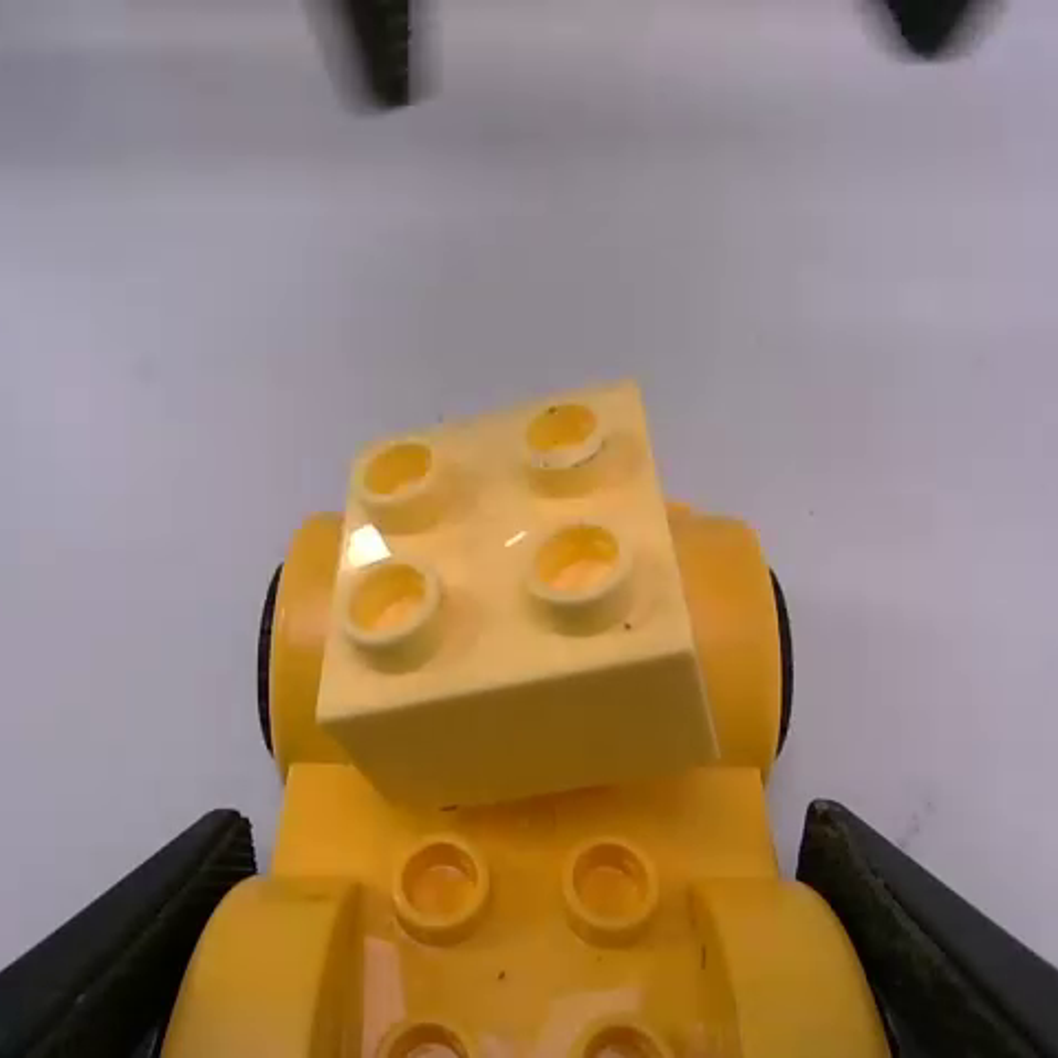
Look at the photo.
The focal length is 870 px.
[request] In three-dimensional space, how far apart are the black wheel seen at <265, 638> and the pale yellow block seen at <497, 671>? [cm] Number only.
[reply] 3.9
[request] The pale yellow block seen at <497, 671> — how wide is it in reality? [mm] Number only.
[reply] 31
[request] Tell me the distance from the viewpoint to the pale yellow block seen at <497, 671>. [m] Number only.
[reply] 0.072
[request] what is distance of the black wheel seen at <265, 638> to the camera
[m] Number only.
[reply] 0.099
